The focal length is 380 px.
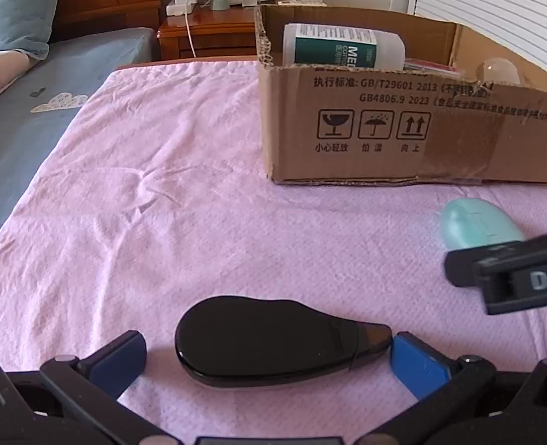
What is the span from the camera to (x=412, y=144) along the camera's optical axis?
216mm

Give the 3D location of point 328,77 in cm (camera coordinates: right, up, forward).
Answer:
(2.9, 7.5, 18.4)

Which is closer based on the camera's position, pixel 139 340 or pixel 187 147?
pixel 139 340

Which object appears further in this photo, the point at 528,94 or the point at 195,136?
the point at 195,136

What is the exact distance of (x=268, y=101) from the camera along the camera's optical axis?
19.3 cm

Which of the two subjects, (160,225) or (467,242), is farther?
(160,225)

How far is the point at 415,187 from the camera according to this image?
0.770ft

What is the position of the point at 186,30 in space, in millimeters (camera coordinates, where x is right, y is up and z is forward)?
(-206, 464, 802)

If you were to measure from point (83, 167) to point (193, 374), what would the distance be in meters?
0.186

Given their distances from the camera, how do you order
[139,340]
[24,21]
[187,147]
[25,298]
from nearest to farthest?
[139,340], [25,298], [187,147], [24,21]

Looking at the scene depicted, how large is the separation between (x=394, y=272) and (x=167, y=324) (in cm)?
11.3

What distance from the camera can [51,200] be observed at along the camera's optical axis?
0.220 metres

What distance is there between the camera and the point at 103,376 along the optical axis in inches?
3.84

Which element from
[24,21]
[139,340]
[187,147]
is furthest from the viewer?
[24,21]

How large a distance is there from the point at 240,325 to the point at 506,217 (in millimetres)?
152

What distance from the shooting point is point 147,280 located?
176 mm

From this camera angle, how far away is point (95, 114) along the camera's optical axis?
0.313 m

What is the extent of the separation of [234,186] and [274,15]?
25.1 centimetres

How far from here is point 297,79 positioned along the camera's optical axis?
0.184 m

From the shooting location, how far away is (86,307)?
16.2 cm

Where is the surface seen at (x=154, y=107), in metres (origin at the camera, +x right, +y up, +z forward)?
(-0.107, 0.104, 0.316)

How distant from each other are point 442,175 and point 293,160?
10.2 centimetres

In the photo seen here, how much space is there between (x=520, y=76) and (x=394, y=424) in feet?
1.176
